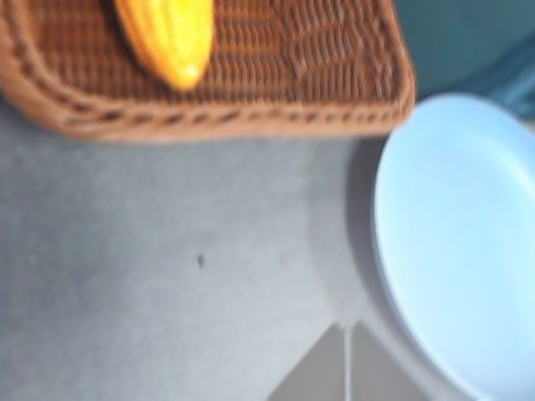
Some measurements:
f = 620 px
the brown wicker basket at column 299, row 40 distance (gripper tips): 25.8cm.
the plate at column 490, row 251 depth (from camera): 41.7cm.
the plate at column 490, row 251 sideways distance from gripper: Right: 9.3cm.
